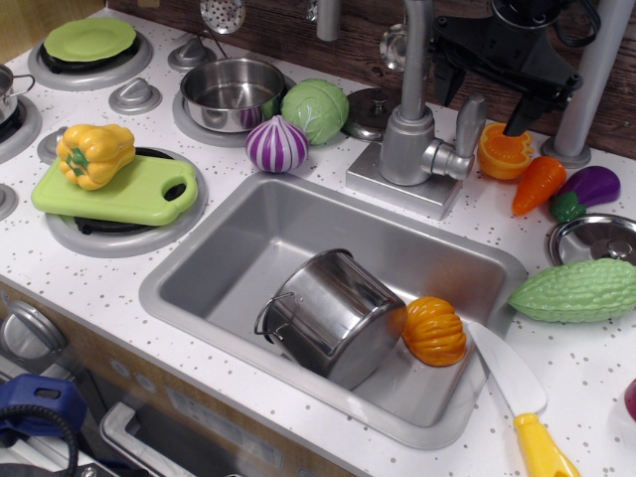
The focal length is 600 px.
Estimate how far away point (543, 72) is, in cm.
39.0
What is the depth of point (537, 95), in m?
0.40
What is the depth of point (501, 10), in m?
0.35
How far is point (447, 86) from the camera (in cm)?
44.5
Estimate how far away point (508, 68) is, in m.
0.39
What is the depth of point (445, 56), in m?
0.41
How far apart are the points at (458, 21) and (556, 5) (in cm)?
8.0
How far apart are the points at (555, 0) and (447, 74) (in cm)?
9.8
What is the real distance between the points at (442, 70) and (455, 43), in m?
0.02
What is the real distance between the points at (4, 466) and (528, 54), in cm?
37.4
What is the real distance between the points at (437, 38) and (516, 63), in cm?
6.0
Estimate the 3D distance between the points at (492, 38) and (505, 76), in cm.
4.0
